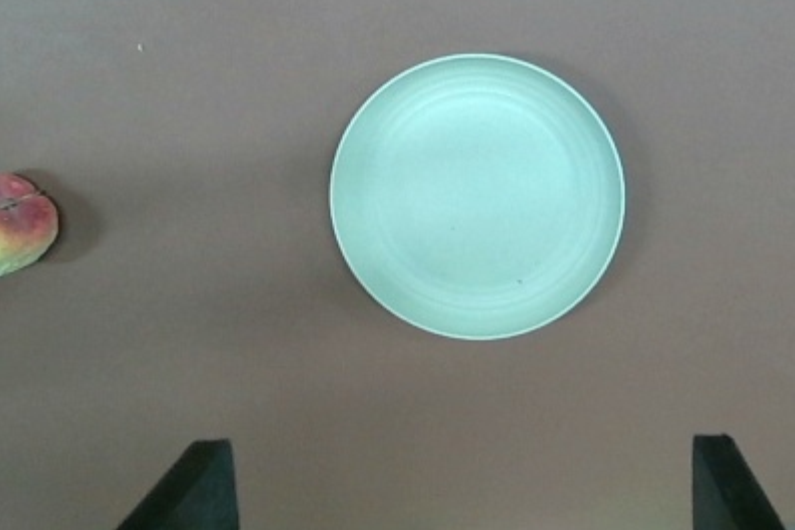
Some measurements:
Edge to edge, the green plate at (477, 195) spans 0.222m.
